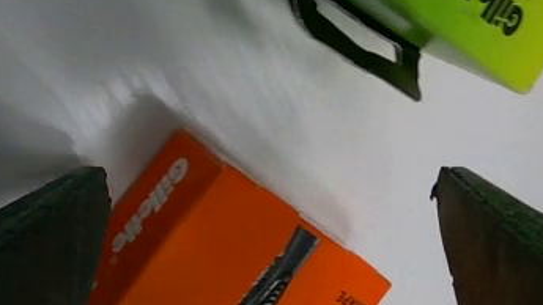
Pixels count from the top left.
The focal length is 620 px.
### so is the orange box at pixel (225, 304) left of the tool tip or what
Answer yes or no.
yes

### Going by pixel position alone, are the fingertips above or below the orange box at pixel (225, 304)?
above

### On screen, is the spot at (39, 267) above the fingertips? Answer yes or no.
no

